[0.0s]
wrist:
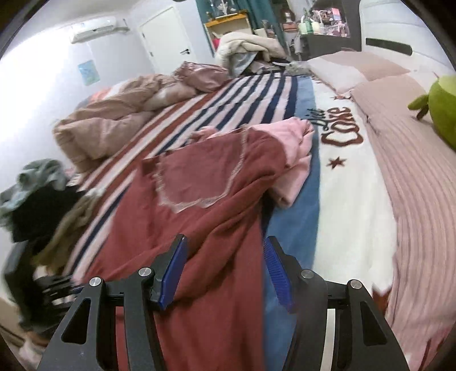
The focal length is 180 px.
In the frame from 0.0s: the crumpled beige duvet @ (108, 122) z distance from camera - 0.59 m
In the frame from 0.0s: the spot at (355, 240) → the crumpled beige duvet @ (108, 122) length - 0.87 m
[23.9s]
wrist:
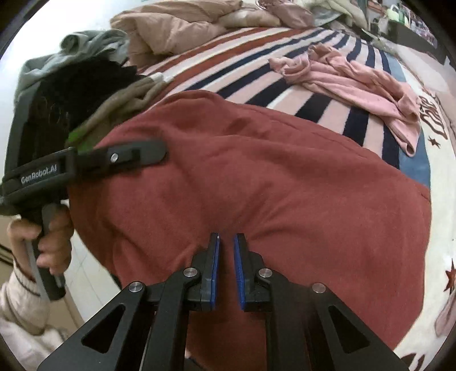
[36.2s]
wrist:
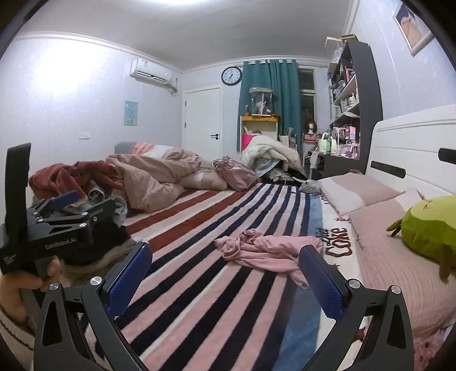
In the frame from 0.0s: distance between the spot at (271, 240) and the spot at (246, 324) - 0.11 m
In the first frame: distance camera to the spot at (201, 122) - 0.57 m
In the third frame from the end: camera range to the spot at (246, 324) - 0.14 m
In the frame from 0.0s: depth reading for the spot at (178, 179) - 0.32 m
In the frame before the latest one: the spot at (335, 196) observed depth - 0.11 m
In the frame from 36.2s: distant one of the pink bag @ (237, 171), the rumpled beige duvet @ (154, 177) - the pink bag
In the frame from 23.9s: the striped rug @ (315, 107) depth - 0.20 m
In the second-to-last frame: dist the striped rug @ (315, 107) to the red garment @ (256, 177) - 0.17 m
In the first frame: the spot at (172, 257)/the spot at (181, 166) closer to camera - the spot at (172, 257)
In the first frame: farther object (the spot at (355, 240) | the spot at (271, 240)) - the spot at (355, 240)
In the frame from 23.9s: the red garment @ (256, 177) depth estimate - 0.12 m
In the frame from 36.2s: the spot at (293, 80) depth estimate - 2.37 m
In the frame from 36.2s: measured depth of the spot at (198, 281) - 0.38 m
